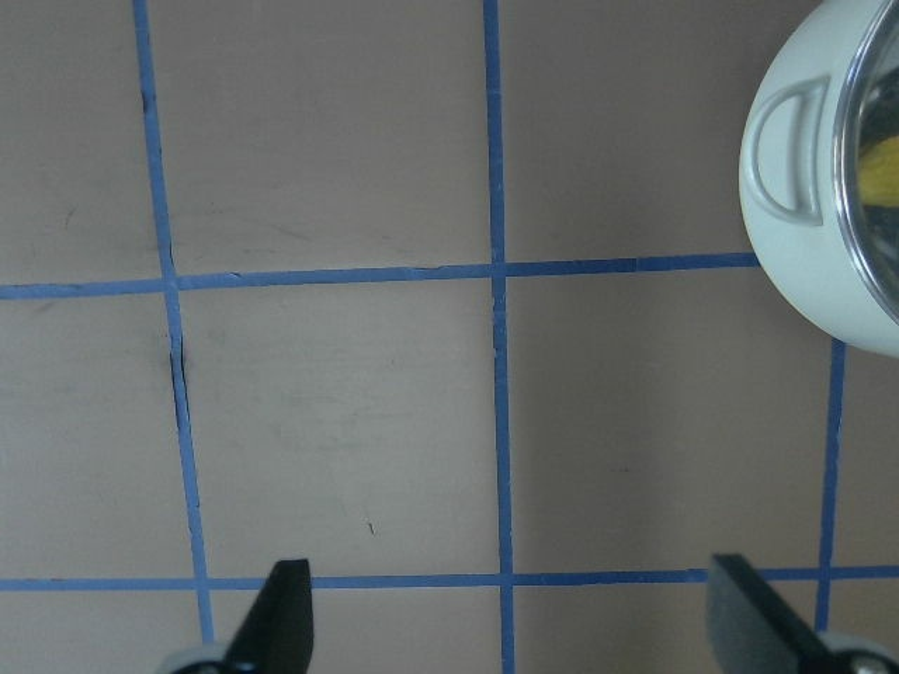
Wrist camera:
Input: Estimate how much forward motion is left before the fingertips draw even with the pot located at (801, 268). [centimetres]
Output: about 22.2 cm
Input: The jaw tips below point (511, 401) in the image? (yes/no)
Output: yes
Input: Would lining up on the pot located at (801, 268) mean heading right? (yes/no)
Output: yes
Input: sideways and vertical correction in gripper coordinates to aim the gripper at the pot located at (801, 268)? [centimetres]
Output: right 18.8 cm, up 7.5 cm
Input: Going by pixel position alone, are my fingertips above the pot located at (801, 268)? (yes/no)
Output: no
